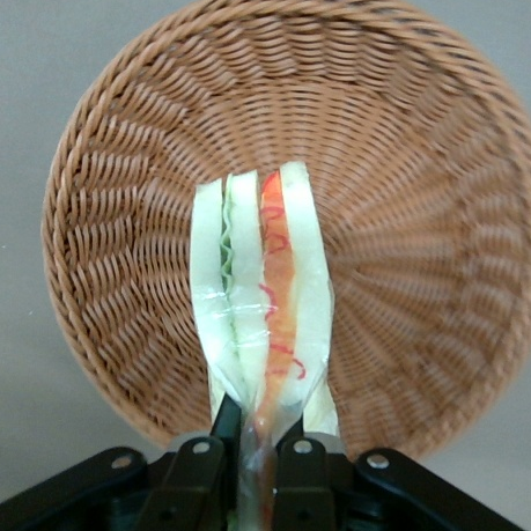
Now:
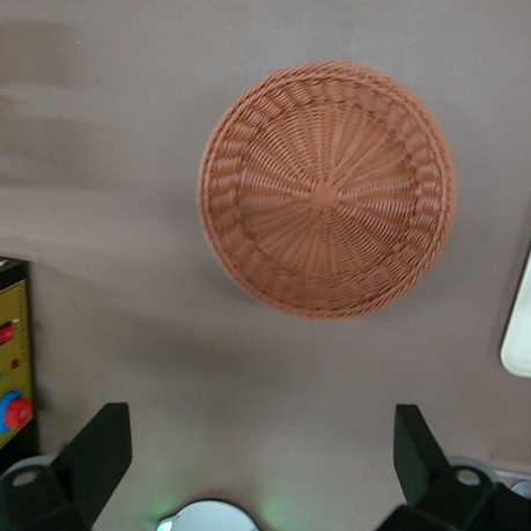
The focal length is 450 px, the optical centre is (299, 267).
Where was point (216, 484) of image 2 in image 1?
out of view
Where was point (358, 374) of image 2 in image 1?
out of view
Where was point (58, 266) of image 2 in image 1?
out of view
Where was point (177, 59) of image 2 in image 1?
out of view
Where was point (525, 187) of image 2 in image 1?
out of view
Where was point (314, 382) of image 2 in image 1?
out of view
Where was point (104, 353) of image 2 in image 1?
out of view
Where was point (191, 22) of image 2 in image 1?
out of view
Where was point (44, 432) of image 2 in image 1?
out of view
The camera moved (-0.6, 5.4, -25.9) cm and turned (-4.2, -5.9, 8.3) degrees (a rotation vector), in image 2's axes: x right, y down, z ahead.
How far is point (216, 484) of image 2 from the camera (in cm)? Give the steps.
Match in image 1: out of view, so can't triangulate
Depth ≈ 71.4 cm
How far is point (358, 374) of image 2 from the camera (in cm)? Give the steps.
Match in image 1: out of view, so can't triangulate
Depth ≈ 63.6 cm
